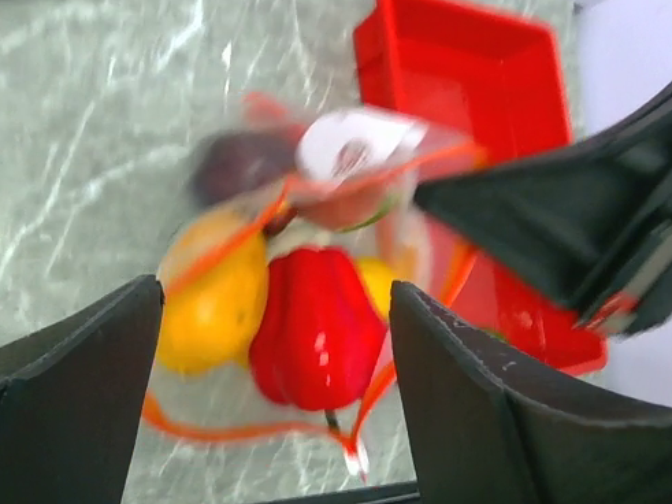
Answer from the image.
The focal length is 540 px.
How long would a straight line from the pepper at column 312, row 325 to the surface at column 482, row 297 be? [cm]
about 45.5cm
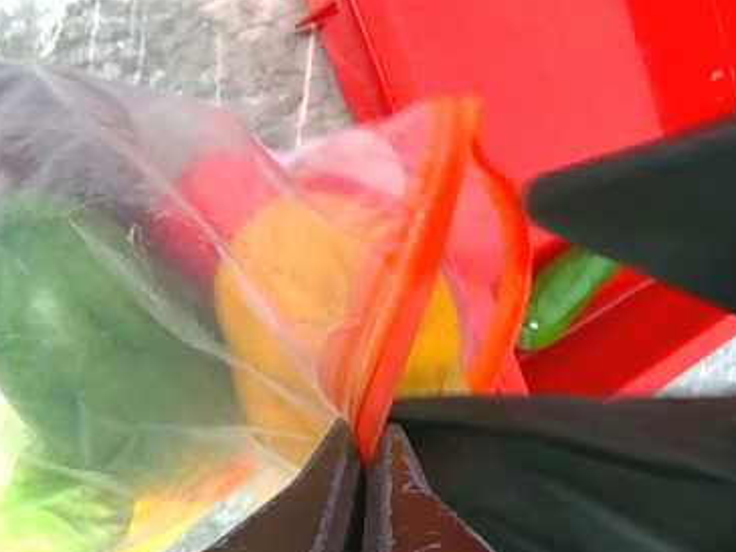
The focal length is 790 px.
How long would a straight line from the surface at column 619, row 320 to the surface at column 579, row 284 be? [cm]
about 3.9cm
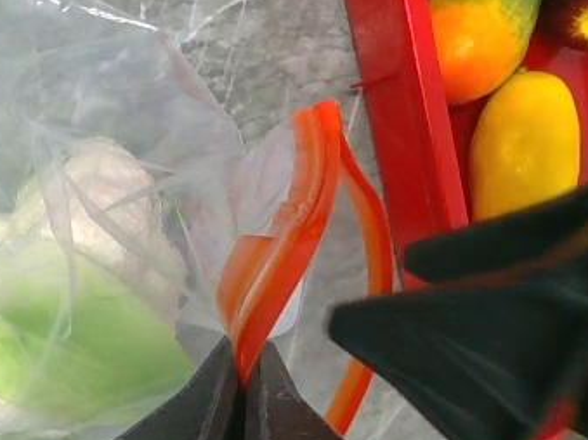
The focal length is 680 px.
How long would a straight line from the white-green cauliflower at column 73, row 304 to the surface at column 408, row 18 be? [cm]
about 19.5cm
